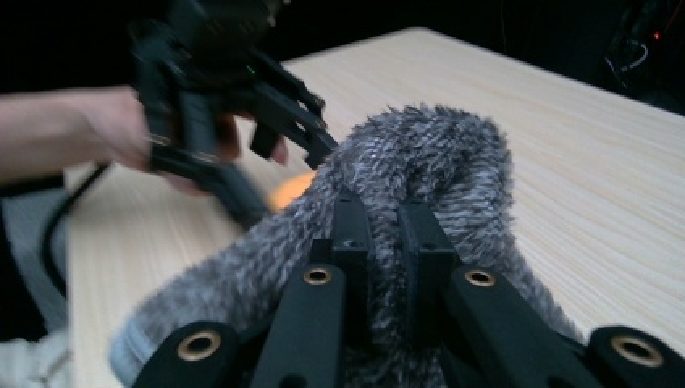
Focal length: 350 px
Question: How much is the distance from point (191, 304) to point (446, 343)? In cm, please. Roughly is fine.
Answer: approximately 5 cm

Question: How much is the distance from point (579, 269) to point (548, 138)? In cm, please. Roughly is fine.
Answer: approximately 18 cm

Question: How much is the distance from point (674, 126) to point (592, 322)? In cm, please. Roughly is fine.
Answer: approximately 30 cm

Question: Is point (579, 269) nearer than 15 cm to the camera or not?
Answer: no

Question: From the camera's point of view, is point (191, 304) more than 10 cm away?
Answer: no

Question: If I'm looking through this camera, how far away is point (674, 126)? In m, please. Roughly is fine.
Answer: approximately 0.37 m

